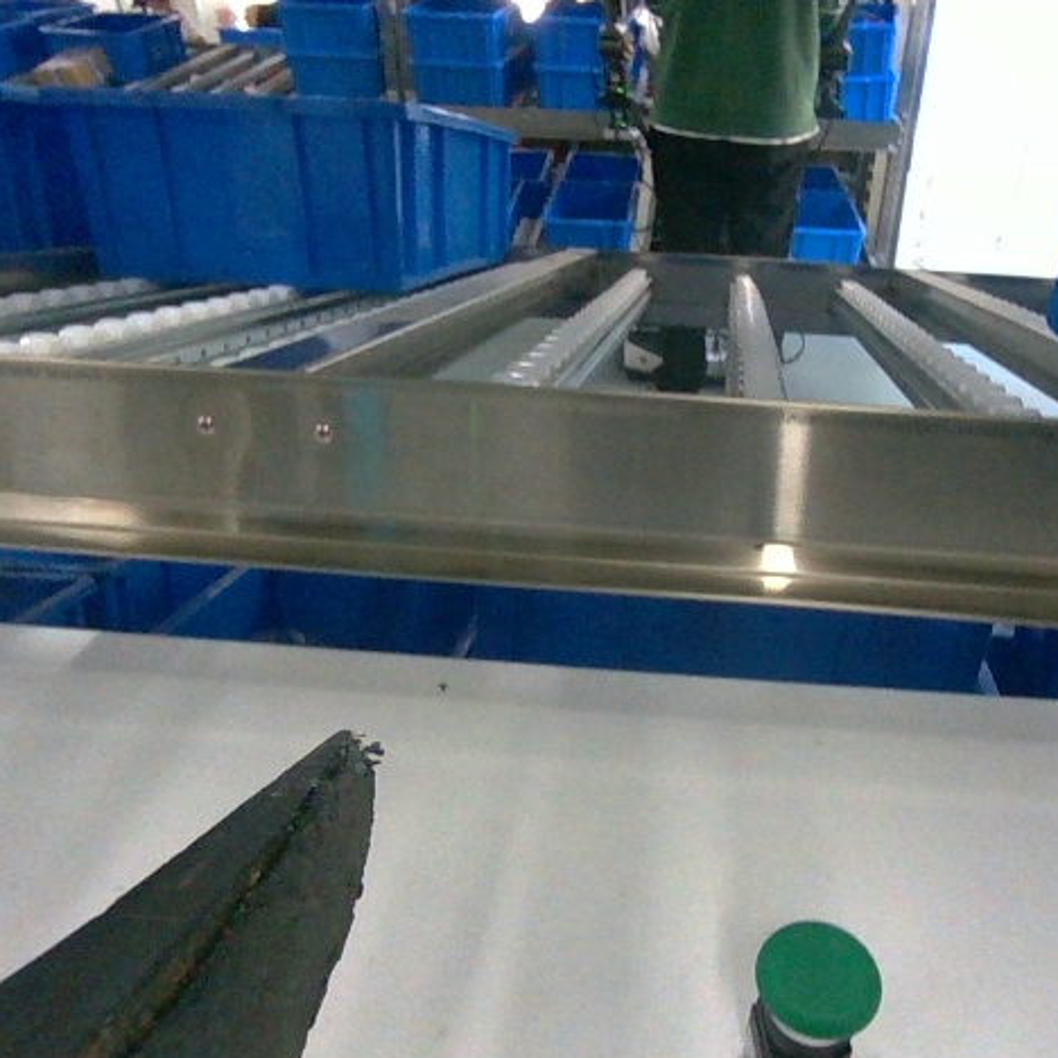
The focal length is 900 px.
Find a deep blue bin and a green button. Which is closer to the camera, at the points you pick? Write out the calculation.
Deep blue bin: at (319, 193), depth ≈ 87.9 cm
Green button: at (817, 973), depth ≈ 27.1 cm
Compare the depths: 27.1 < 87.9
Answer: green button
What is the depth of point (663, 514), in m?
0.423
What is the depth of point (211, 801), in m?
0.423
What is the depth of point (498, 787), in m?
0.436
